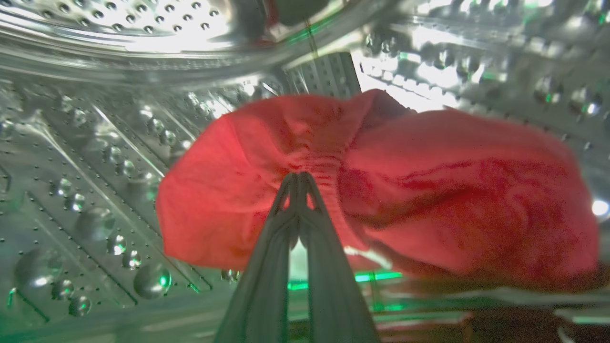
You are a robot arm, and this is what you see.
### Would you say the spot at (258, 19) lies more than 10 cm from where the camera is? Answer in JSON.
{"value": true}

